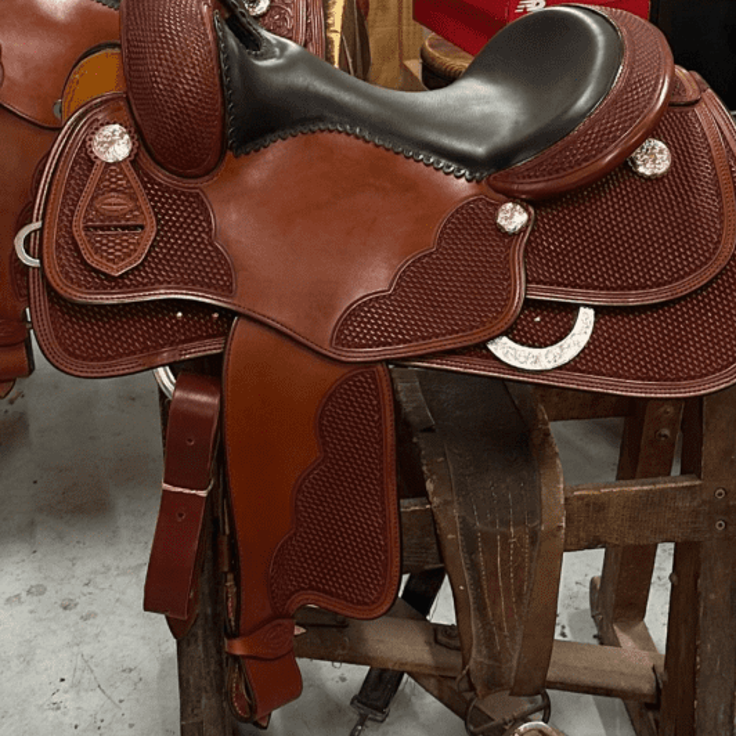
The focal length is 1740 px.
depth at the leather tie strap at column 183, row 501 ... 5.2 feet
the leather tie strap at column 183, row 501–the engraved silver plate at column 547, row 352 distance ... 1.2 feet
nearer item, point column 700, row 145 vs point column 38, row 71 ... Point column 700, row 145
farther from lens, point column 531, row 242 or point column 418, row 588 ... Point column 418, row 588
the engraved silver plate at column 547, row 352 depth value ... 5.1 feet
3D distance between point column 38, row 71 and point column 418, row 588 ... 2.6 feet
